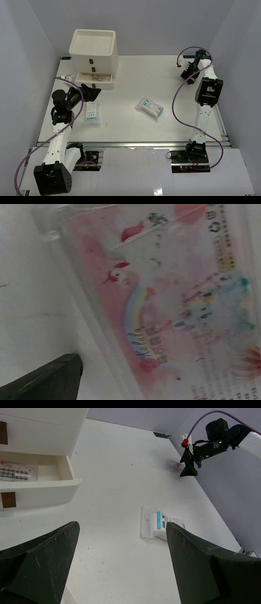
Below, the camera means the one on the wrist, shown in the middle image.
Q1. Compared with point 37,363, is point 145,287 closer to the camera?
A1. yes

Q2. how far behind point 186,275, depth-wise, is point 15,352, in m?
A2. 0.027 metres

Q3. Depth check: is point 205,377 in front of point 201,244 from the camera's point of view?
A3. no

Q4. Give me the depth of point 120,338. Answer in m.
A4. 0.133 metres

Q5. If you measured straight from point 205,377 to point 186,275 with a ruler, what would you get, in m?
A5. 0.051 metres

